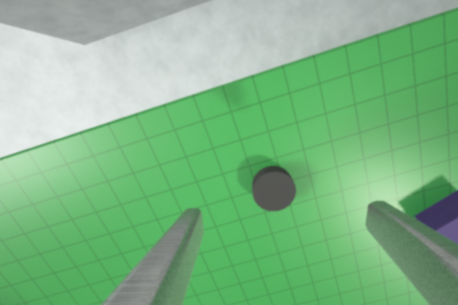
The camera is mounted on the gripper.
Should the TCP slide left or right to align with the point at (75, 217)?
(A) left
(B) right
(A)
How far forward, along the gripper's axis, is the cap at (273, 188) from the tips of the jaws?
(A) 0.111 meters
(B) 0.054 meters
(B)
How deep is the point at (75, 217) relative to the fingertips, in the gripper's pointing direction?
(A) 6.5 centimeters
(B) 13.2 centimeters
(A)
